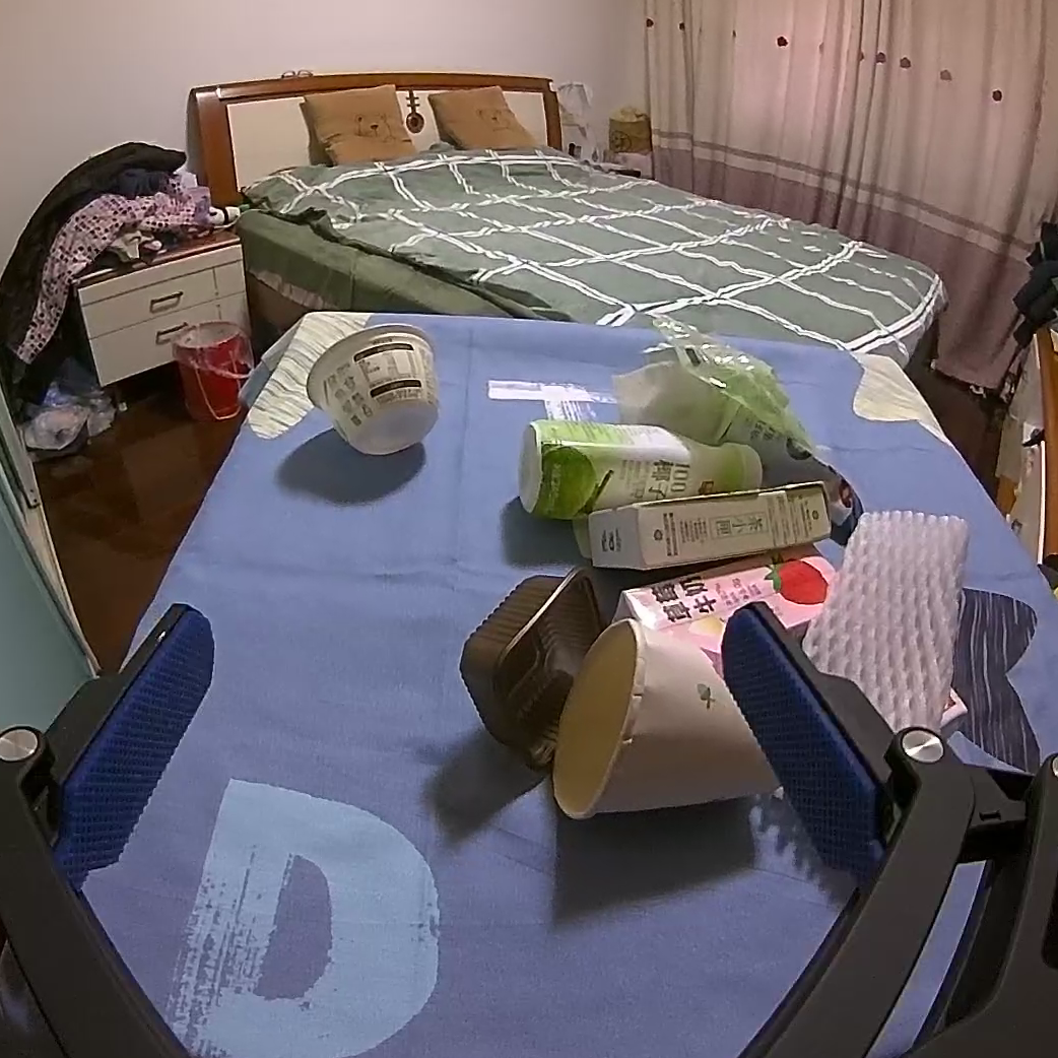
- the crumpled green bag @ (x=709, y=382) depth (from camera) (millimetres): 379
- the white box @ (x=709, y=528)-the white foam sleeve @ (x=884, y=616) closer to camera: white foam sleeve
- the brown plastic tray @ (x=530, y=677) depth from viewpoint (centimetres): 22.7
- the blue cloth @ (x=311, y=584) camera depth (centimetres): 32.6
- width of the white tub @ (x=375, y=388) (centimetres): 8.6
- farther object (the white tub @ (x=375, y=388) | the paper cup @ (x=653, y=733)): white tub
